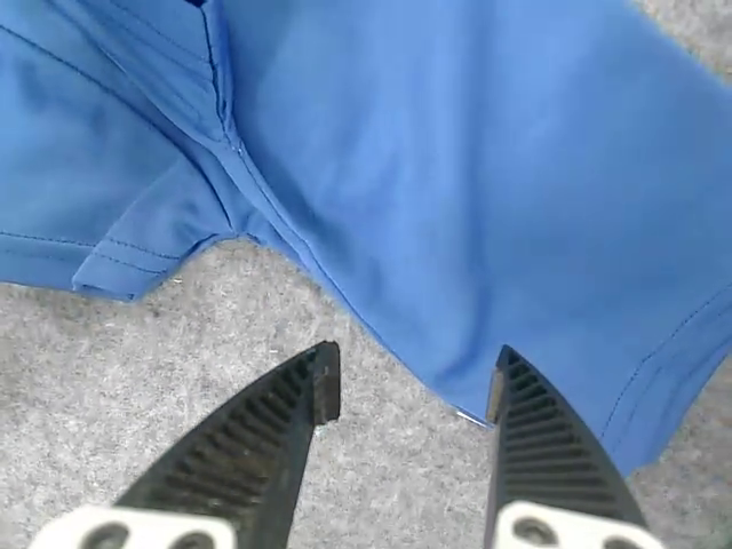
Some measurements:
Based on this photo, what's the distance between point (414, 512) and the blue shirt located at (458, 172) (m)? ~0.151 m
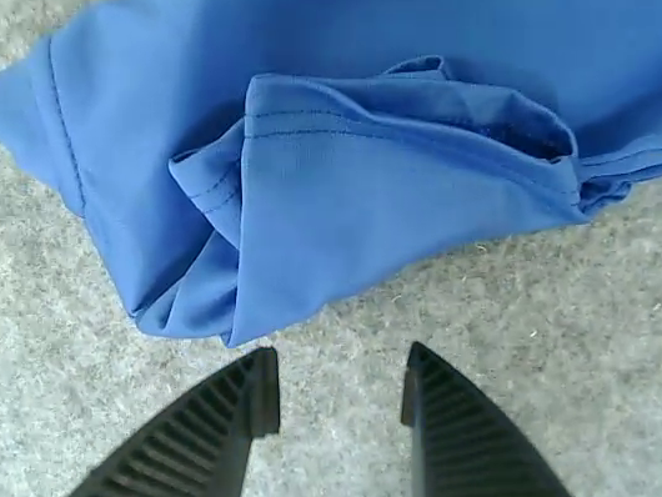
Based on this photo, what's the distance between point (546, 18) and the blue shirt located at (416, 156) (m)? ~0.062 m
